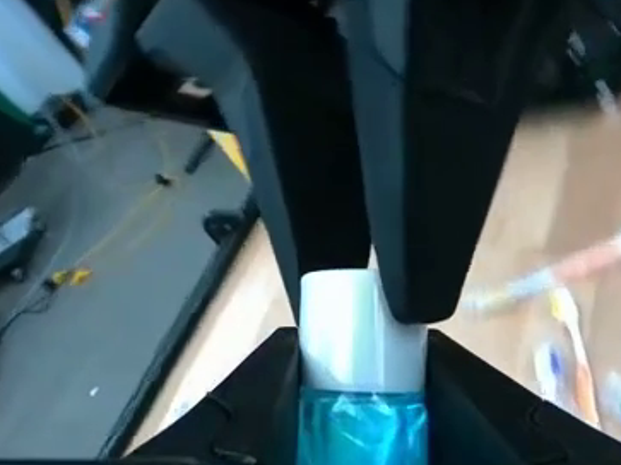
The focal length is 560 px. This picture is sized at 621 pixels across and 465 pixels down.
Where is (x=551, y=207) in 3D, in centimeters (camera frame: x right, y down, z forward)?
(21.8, -2.2, 50.4)

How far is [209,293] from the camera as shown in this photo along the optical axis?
679 mm

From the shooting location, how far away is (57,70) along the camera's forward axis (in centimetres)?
480.2

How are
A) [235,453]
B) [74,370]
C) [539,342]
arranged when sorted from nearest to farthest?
[235,453], [539,342], [74,370]

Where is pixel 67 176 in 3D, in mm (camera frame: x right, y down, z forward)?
(-1794, -408, 4067)

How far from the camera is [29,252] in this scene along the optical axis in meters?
3.479

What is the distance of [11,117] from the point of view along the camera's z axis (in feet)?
15.127

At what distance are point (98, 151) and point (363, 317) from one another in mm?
4362

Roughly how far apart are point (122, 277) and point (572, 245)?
2476 mm

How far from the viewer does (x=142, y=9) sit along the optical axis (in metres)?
0.137

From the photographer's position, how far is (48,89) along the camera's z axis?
478.9 cm

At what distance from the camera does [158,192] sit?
3095 mm

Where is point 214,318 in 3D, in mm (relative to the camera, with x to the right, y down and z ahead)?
(-114, 102, 650)

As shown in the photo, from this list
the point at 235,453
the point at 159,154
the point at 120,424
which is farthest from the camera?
the point at 159,154

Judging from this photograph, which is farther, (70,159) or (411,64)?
(70,159)

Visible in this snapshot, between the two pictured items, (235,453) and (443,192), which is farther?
(443,192)

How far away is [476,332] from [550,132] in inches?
9.54

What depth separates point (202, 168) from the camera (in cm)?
301.1

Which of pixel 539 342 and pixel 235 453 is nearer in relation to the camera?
pixel 235 453

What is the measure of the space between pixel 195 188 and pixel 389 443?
9.442ft

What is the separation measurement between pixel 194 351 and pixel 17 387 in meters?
2.286

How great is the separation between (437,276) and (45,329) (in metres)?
2.996

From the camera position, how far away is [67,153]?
175.17 inches
